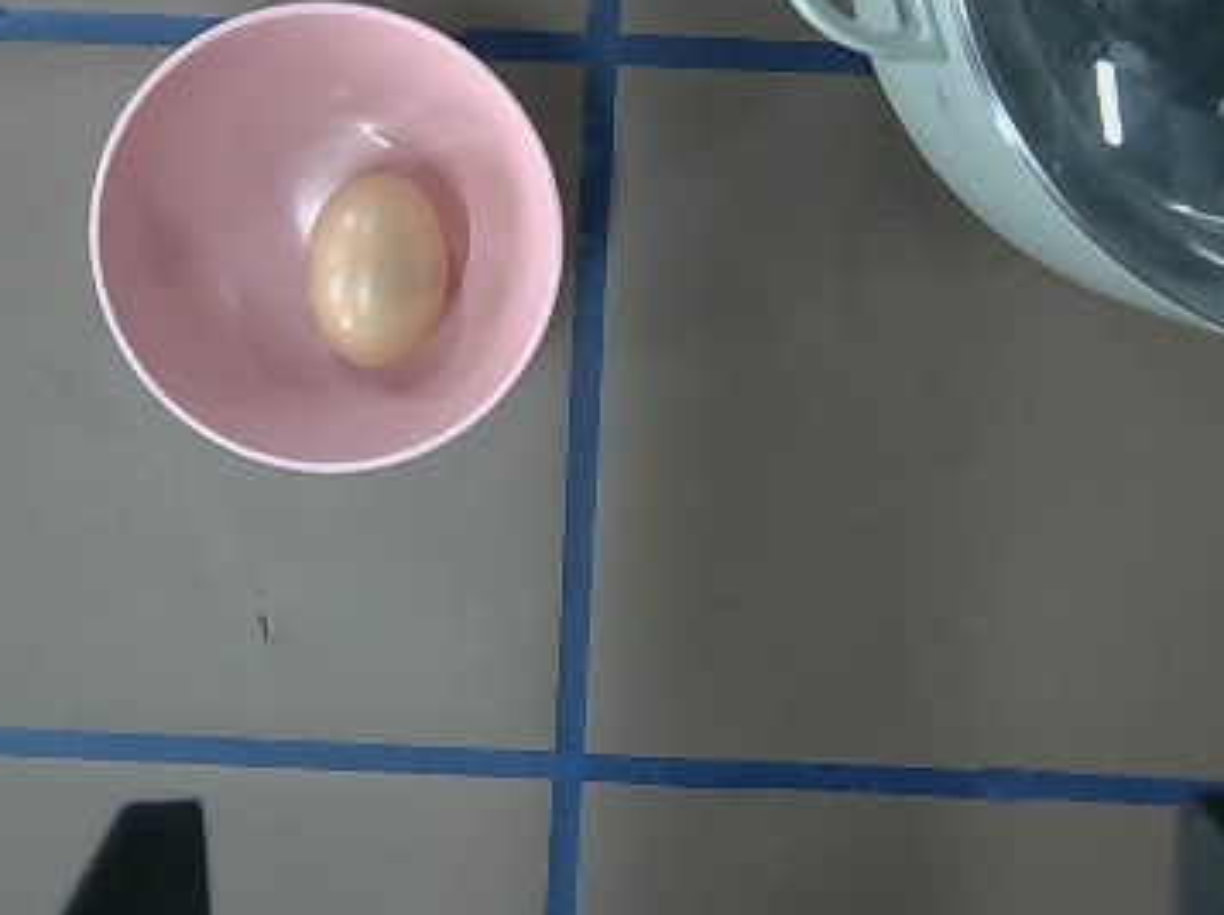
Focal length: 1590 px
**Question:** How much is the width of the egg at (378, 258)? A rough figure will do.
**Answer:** 2 inches.

